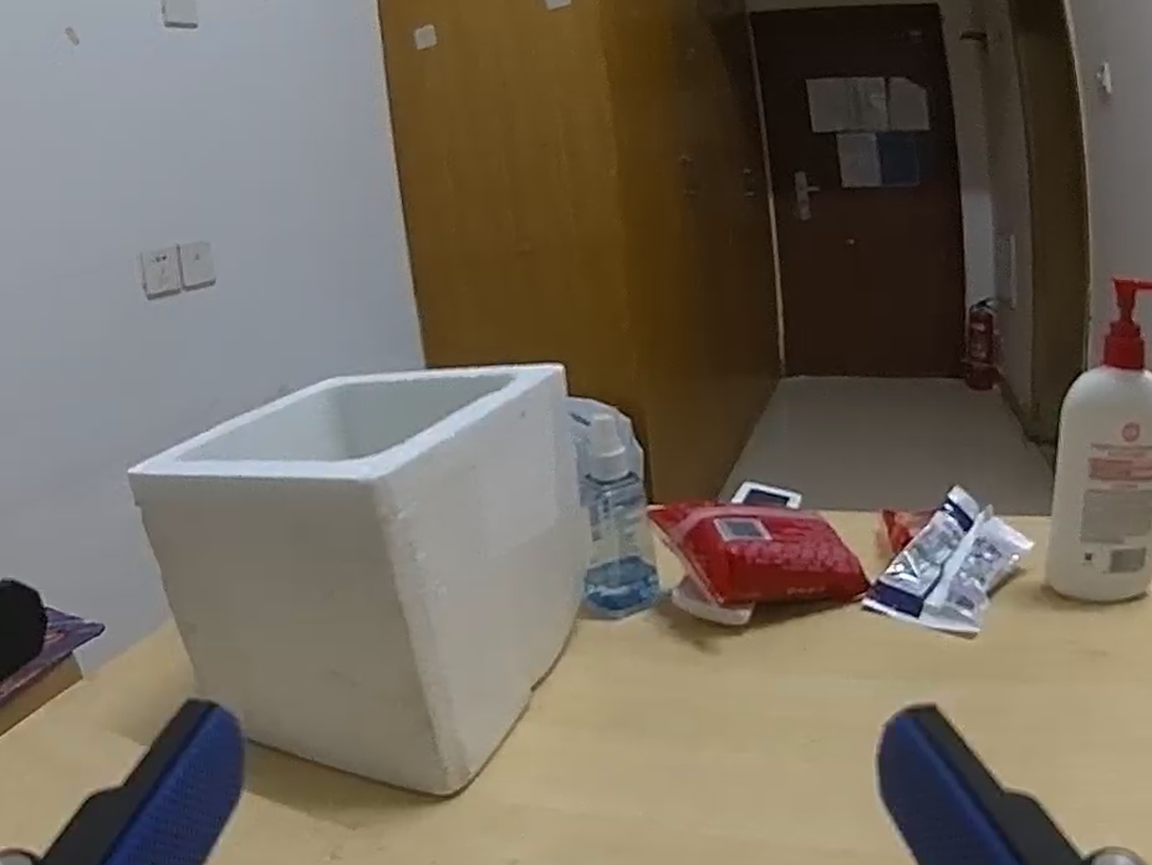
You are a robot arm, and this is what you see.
I need the width of the red soft pack near (757, 555). Tell me briefly.
Answer:
I'd say 6 cm.
Do you think the white pump bottle near (1112, 469) or the white-blue packet near (959, 573) is closer to the camera? Tell me briefly.
Answer:
Closer: the white pump bottle
Estimate the distance between the camera and the red soft pack near (757, 555). Tell me briefly.
Answer:
Around 42 cm.
Straight-line distance, the small blue bottle near (615, 513) to the red soft pack near (757, 555)? Tell me briefly.
Answer:
About 9 cm, straight-line.
